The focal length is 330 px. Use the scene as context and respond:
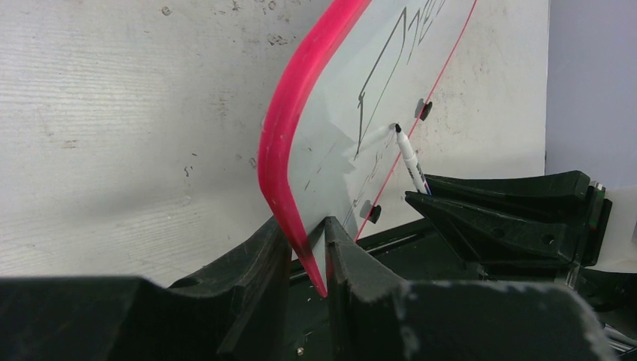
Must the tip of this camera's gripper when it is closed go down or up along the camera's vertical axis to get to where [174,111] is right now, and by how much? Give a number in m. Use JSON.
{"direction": "up", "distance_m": 0.077}

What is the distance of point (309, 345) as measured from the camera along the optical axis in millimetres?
368

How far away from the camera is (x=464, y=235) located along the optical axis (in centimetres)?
26.9

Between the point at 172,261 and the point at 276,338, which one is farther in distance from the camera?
the point at 172,261

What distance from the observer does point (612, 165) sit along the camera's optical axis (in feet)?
2.192

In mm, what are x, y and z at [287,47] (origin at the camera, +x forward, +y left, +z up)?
(324, 29, 138)

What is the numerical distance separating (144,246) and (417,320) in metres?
0.281

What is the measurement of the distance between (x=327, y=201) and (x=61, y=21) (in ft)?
0.768

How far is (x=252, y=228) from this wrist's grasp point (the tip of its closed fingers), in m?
0.181

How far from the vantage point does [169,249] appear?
0.907 feet

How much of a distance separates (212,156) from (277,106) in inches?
9.38

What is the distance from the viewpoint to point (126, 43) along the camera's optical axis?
0.245 meters

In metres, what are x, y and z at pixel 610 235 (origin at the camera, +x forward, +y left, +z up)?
(0.209, -0.191, -0.033)

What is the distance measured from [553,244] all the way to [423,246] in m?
0.275

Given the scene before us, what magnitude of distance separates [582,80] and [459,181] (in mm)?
650

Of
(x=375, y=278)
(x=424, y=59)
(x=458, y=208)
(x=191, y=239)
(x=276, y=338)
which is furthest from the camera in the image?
(x=424, y=59)

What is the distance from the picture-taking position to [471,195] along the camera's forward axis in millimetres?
263

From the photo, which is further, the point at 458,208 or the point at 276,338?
the point at 458,208

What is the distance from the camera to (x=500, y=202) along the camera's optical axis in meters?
0.251

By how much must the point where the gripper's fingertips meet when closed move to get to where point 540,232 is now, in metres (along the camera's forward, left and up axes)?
(0.067, -0.156, -0.015)

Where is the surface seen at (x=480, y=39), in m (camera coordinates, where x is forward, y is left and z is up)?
(0.519, -0.264, 0.234)

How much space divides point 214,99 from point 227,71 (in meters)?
0.028

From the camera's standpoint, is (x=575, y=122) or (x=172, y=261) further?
(x=575, y=122)

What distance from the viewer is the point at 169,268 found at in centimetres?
27.7

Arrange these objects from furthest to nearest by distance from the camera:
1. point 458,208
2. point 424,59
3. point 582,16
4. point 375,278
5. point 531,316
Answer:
point 582,16 → point 424,59 → point 458,208 → point 375,278 → point 531,316

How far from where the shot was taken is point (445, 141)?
1.596 feet

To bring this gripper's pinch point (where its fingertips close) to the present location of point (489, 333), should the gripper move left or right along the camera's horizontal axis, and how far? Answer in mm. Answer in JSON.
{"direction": "right", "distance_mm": 22}
